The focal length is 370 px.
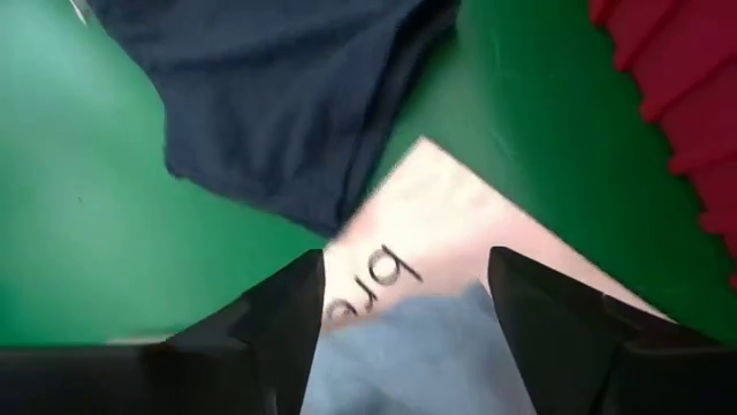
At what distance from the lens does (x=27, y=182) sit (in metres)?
0.310

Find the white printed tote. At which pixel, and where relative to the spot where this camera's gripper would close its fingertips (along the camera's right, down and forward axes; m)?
(402, 219), offset (0.011, -0.012, 0.123)

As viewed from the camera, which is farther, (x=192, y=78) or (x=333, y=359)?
(x=192, y=78)

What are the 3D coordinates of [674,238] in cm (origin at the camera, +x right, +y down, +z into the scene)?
(16.3, 1.5, 19.7)

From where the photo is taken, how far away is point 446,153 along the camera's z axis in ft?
0.761

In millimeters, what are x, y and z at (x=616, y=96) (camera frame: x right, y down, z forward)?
(143, -65, 214)

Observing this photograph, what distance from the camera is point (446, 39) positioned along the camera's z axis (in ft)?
0.797

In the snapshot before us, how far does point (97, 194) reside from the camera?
29.2 centimetres

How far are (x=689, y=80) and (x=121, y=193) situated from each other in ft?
1.166

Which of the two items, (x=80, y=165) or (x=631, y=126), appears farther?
(x=80, y=165)

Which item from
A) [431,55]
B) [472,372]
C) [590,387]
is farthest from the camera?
[431,55]

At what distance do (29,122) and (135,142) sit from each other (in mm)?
116

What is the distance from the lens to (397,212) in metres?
0.234

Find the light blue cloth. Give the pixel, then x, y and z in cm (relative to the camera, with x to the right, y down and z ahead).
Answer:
[416,357], at (2.1, 6.4, 16.2)

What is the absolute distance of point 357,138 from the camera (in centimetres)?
24.4

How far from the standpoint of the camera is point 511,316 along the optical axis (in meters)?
0.090

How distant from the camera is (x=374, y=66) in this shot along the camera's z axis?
0.242 meters

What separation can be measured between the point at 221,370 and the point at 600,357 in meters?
0.059

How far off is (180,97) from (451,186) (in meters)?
0.214
